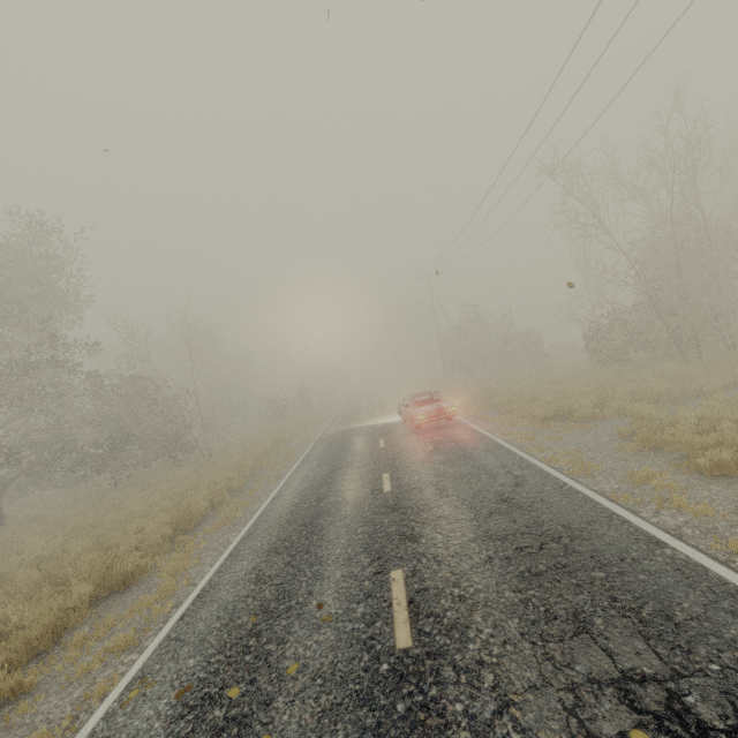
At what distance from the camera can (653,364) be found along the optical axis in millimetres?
18141

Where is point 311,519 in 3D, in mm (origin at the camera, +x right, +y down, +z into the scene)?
(-1299, 3425, 8398)

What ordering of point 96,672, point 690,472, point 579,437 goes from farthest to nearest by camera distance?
point 579,437
point 690,472
point 96,672

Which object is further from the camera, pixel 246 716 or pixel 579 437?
pixel 579 437

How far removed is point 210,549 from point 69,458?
13.4 metres

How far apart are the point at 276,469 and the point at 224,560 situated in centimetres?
813

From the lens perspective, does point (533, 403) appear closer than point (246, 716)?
No

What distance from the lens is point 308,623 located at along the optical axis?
4.76 metres

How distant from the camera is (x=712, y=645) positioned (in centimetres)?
324

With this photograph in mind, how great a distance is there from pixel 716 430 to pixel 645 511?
14.7ft

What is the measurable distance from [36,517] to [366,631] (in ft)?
63.7

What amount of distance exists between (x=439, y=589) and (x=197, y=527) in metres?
8.47

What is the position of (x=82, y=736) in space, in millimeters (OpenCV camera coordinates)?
(-3094, 3966, 3984)

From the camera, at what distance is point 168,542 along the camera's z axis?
981 cm

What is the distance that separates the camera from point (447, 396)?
87.8ft

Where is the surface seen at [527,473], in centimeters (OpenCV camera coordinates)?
(352, 232, 820)

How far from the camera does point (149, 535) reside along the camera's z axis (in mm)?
9695

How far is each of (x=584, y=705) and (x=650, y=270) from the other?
74.9 feet

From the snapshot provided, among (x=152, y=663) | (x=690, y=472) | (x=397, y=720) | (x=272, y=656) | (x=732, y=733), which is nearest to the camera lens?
(x=732, y=733)

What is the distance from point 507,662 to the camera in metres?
3.48

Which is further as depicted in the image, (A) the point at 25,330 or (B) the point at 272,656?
(A) the point at 25,330

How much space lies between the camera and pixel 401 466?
10758 millimetres
